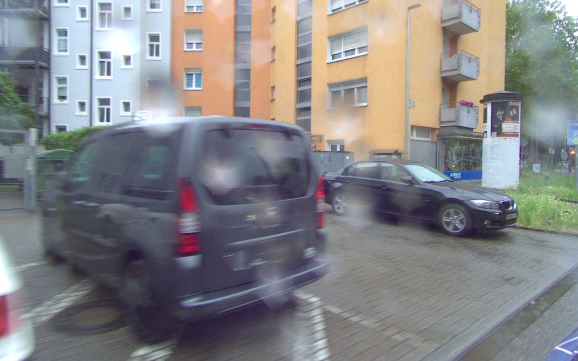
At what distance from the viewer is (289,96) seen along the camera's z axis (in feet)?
83.2

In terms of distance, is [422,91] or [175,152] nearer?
[175,152]

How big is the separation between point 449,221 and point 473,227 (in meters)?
0.45

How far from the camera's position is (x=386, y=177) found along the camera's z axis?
10498 millimetres

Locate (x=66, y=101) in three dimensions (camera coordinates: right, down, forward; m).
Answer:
(-15.65, -5.35, 25.57)

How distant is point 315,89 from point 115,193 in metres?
21.3

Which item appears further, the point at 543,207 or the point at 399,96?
the point at 399,96

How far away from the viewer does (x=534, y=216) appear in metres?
9.21

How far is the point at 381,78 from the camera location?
66.7ft

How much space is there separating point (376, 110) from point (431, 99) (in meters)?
3.11

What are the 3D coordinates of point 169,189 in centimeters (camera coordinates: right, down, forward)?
(-89, 7, 278)

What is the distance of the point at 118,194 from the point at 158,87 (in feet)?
84.9

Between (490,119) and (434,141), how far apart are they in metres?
4.88

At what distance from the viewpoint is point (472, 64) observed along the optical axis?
2203 centimetres

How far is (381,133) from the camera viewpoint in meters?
20.5

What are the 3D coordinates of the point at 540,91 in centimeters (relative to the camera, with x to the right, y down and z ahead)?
(2376, -820, 3779)

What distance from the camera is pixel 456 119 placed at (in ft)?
70.4

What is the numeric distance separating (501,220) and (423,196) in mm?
1424

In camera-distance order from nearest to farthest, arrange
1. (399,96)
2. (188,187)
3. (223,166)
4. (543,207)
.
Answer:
1. (188,187)
2. (223,166)
3. (543,207)
4. (399,96)

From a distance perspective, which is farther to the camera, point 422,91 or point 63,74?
point 63,74

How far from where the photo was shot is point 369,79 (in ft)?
68.6

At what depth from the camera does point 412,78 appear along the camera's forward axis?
64.5 ft

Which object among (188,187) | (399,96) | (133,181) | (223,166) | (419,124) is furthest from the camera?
(419,124)
